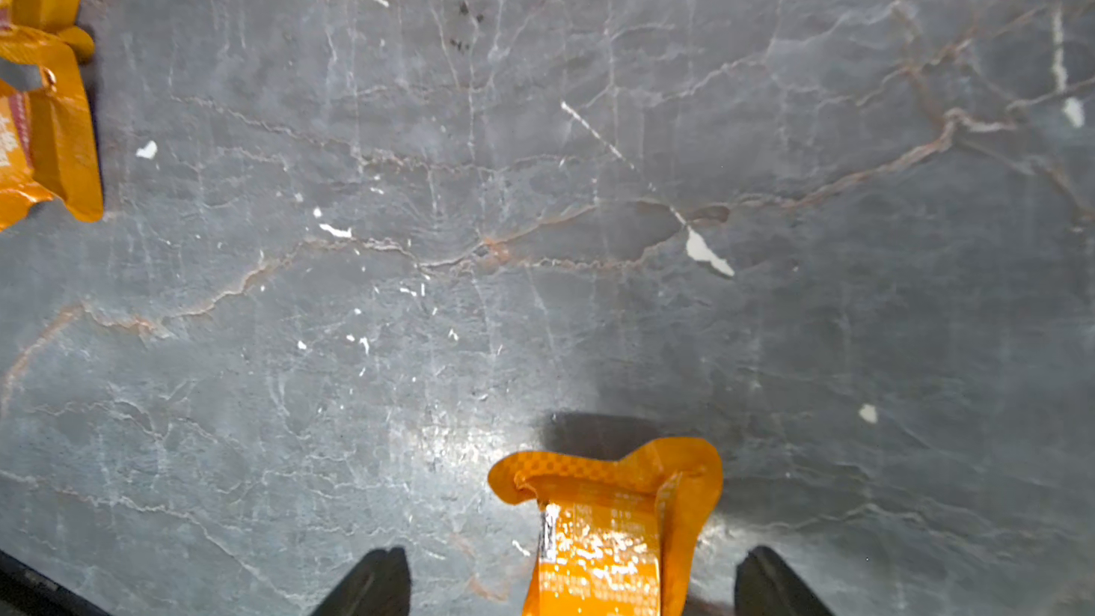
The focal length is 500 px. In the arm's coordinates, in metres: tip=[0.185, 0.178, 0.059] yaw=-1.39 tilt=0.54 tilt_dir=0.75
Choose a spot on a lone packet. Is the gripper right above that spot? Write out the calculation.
Lone packet: pixel (604, 587)
Going straight down, the gripper lands at: (618, 494)
Offset right in the picture: about -0.003 m
Offset up in the picture: about -0.023 m
Picture right, in the arm's axes = (cos(yaw), sin(yaw)) = (cos(-1.39), sin(-1.39)) = (0.180, -0.984)
Picture up, in the arm's axes = (-sin(yaw), cos(yaw)) = (0.984, 0.180)
Move = offset right * picture right + offset up * picture up = -0.003 * (0.180, -0.984) + (-0.023) * (0.984, 0.180) = (-0.023, -0.001) m
Target = tip + move = (0.185, 0.178) + (-0.023, -0.001) = (0.162, 0.177) m
Distance to move = sqrt((-0.023)^2 + (-0.001)^2) = 0.023 m
Lined up (within 0.02 m)? 0.023 >= 0.02, so no
